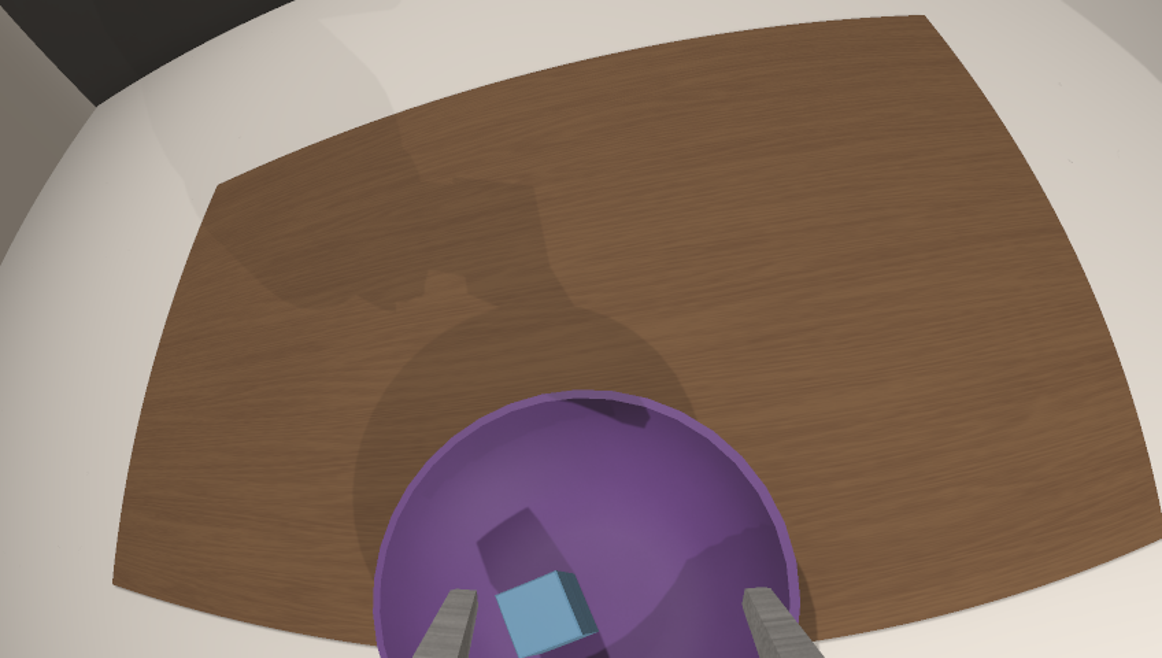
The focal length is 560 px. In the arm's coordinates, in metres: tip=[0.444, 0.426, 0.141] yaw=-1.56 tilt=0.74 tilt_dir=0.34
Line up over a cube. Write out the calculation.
Cube: pixel (546, 613)
Where the gripper would land, going straight down: (658, 600)
Offset right in the picture: about -0.033 m
Offset up in the picture: about -0.004 m
Picture right, in the arm's axes = (cos(yaw), sin(yaw)) = (cos(-1.56), sin(-1.56)) = (0.011, -1.000)
Picture up, in the arm's axes = (-sin(yaw), cos(yaw)) = (1.000, 0.011)
Move = offset right * picture right + offset up * picture up = -0.033 * (0.011, -1.000) + (-0.004) * (1.000, 0.011) = (-0.004, 0.033) m
Target = tip + move = (0.444, 0.426) + (-0.004, 0.033) = (0.440, 0.459) m
Length of the move = sqrt((-0.004)^2 + 0.033^2) = 0.033 m
Already lined up (within 0.02 m)? 0.033 >= 0.02, so no
